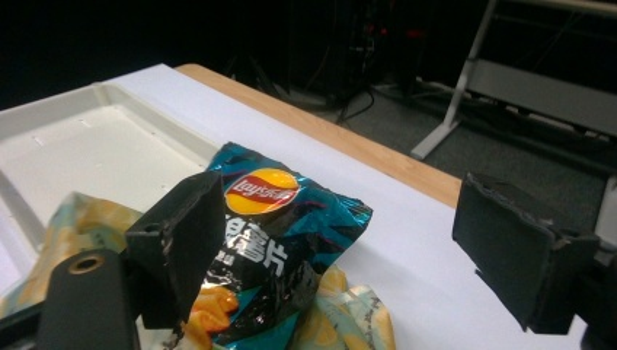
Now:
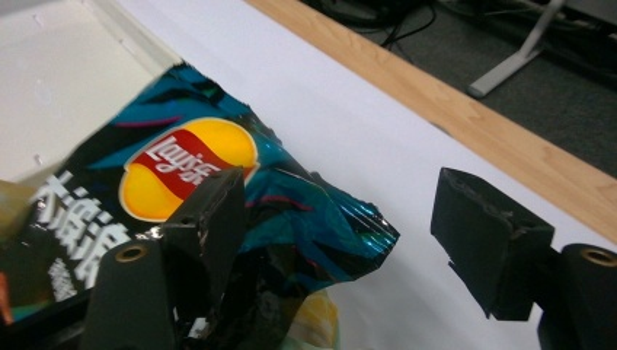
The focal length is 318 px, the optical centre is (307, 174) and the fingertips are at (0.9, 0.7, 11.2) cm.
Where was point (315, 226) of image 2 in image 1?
[329, 216]
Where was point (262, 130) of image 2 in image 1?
[294, 172]
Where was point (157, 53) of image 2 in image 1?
[190, 139]
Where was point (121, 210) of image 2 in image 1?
[234, 212]
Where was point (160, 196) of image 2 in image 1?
[252, 204]
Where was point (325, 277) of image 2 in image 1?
[337, 249]
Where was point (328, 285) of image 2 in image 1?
[338, 253]
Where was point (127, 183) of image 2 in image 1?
[229, 202]
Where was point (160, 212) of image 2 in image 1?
[257, 209]
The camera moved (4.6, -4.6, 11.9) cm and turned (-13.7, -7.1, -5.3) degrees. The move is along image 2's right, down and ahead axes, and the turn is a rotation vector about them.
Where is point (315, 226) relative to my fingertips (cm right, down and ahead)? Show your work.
Same point in image 1: (329, 216)
Lens distortion: small
Corrected for the turn = (329, 216) rotated by (13.7, 7.1, 5.3) degrees = (369, 143)
Shift in y = 143 - 226 = -83 px
Pixels from centre = 143 - 174 = -31 px
Depth = (focal length · move down - pixels from centre · move ahead) / shift = (318 · (-4.6) - (-31) · 11.9) / (-83) = (-1462.8 - (-368.9)) / (-83) = -1093.9 / (-83) = 13.2 cm
Right of the camera = (x - centre x) · depth / focal length = (315 - 307) · 13.2 / 318 = 0.3 cm
Down from the camera = (y - centre y) · depth / focal length = (226 - 174) · 13.2 / 318 = 2.2 cm
Offset = (right, down, depth) - fingertips = (0.3, 2.2, 13.2) - (0.9, 0.7, 11.2) = (-0.6, 1.5, 2.0) cm
Is that point where the fingertips would close? no
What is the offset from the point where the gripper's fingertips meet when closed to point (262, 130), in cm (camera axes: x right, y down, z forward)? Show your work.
Same point in image 1: (294, 172)
Lens distortion: small
Corrected for the turn = (294, 172) rotated by (13.7, 7.1, 5.3) degrees = (338, 95)
Shift in x = 338 - 262 = 76 px
Pixels from centre = 338 - 307 = 31 px
Depth = (focal length · move right - pixels from centre · move ahead) / shift = (318 · 4.6 - 31 · 11.9) / 76 = (1462.8 - 368.9) / 76 = 1093.9 / 76 = 14.4 cm
Right of the camera = (x - centre x) · depth / focal length = (262 - 307) · 14.4 / 318 = -2.0 cm
Down from the camera = (y - centre y) · depth / focal length = (130 - 174) · 14.4 / 318 = -2.0 cm
Offset = (right, down, depth) - fingertips = (-2.0, -2.0, 14.4) - (0.9, 0.7, 11.2) = (-2.9, -2.7, 3.2) cm
Is that point where the fingertips would close? no
